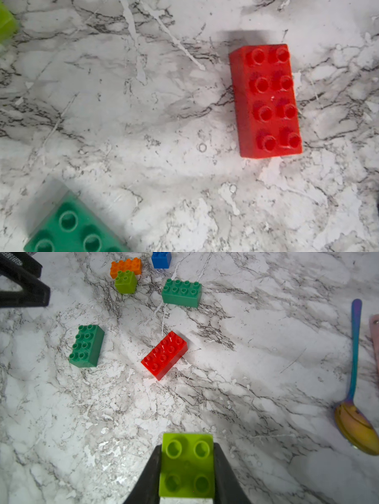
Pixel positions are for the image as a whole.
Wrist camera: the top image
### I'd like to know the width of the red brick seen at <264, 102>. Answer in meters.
Probably around 0.035 m.

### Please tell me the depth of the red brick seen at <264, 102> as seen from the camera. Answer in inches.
I'd estimate 7.9 in.

